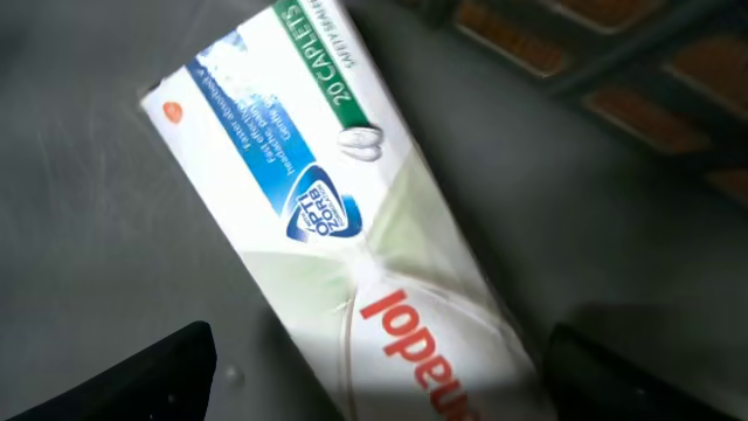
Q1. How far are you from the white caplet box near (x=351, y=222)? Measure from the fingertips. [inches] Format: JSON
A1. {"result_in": 1.3}

